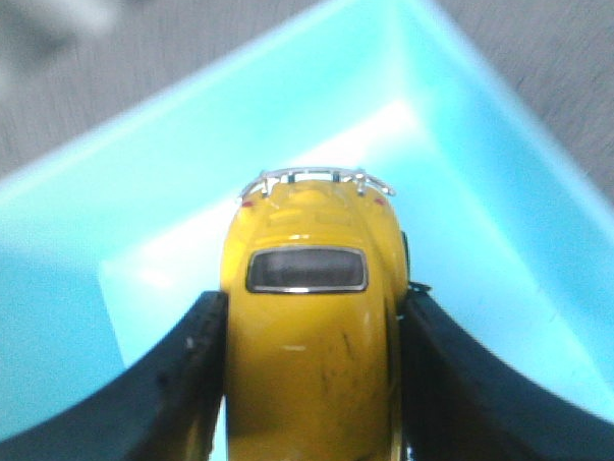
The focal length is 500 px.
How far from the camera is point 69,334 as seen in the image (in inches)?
10.62

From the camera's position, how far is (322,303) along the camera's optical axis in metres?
0.100

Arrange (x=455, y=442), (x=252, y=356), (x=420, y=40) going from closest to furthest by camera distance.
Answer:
(x=455, y=442) → (x=252, y=356) → (x=420, y=40)

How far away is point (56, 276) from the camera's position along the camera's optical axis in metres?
0.280

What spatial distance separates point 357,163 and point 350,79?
2.30 inches

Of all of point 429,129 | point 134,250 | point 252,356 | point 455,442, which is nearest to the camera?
point 455,442

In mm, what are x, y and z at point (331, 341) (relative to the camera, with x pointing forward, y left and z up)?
(98, -5, -21)

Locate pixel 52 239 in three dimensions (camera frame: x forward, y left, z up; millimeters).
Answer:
(253, 126, -4)

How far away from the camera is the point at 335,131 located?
0.947ft

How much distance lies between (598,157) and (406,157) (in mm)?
99

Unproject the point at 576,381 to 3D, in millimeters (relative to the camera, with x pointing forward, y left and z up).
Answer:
(237, -125, -70)

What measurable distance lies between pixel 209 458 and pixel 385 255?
2.08 inches

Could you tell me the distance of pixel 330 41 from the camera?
218mm

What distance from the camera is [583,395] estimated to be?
0.770 feet

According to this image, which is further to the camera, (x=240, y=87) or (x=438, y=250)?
(x=438, y=250)

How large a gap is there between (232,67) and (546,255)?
0.160m

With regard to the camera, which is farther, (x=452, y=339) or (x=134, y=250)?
(x=134, y=250)

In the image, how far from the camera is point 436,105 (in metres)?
0.235

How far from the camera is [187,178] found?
0.260 m

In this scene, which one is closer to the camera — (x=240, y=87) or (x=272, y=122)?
(x=240, y=87)

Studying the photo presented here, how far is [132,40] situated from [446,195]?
9.91 inches

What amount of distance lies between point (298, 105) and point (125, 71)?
0.175 m

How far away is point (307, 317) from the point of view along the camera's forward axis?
0.099m
